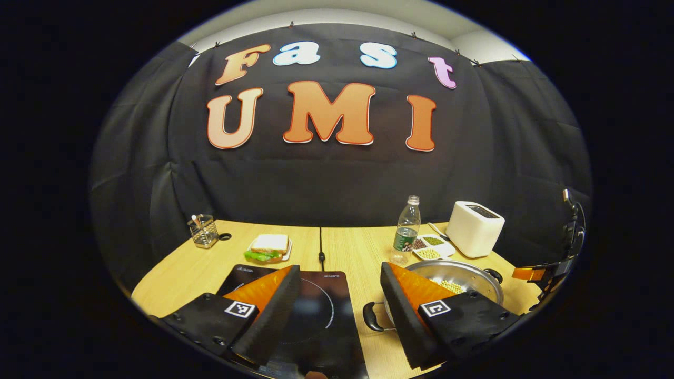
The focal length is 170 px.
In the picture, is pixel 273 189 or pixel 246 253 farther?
pixel 273 189

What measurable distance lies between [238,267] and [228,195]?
43.5 cm

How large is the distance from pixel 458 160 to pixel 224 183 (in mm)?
1121

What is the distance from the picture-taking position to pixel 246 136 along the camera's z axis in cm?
58.4

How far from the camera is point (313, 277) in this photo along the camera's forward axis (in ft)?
1.144

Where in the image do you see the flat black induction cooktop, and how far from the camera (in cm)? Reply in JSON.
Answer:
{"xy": [311, 310], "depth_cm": 23.8}

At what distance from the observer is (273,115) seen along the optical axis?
56.3 centimetres

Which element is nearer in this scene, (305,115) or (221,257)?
(221,257)

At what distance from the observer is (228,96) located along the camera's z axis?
51.5 cm

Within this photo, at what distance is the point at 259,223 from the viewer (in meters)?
0.716

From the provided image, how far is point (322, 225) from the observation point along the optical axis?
731mm

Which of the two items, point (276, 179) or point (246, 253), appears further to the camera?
point (276, 179)

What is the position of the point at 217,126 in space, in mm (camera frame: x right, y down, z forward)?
(-520, -323, 552)

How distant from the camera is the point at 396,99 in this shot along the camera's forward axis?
0.567 m

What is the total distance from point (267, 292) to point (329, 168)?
1.917 feet

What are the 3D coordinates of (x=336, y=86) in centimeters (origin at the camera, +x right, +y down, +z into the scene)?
(0.5, -46.5, 53.5)

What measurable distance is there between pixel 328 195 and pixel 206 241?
0.512 meters

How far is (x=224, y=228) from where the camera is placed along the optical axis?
0.583 m
